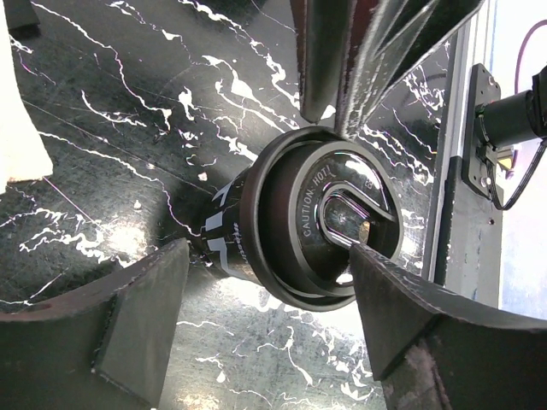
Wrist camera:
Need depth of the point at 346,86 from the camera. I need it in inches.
5.2 inches.
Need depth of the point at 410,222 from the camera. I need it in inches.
14.1 inches.
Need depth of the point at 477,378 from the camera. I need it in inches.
2.4 inches.
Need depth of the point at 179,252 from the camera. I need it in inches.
5.2 inches.
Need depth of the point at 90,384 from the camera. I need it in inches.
2.8 inches.
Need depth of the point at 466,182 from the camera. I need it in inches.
16.8 inches.
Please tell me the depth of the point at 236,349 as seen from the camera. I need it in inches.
9.1 inches.
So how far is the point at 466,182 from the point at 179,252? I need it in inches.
16.2 inches.
